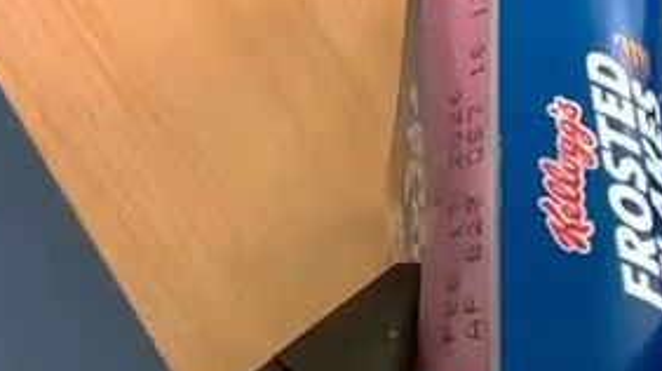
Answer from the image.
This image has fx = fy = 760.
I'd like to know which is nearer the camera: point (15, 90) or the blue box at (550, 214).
The blue box at (550, 214) is closer to the camera.
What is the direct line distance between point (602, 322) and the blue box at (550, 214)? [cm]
Around 1.4 centimeters, point to point.
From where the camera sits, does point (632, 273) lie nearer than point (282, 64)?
Yes.
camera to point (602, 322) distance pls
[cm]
Approximately 8.2 centimeters.
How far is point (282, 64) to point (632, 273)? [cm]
16.4 centimeters
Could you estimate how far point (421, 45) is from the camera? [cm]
The camera is 10.3 centimeters from point (421, 45).
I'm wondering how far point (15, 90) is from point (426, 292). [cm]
It's about 17.0 centimeters.
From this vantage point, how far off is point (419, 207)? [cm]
That's 10.1 centimeters.
